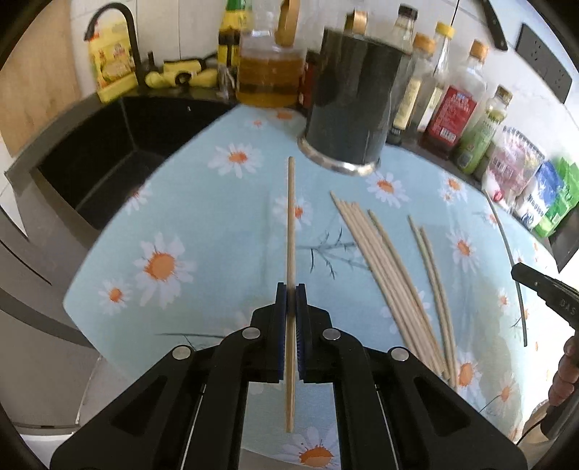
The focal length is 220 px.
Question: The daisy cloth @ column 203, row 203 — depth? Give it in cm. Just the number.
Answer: 20.8

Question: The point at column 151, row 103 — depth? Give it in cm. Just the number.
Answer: 38.4

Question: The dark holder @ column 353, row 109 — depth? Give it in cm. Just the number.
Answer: 19.6

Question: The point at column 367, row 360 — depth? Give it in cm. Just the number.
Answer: 6.3

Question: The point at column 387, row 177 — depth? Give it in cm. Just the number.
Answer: 27.0

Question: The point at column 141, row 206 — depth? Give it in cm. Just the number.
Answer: 19.6

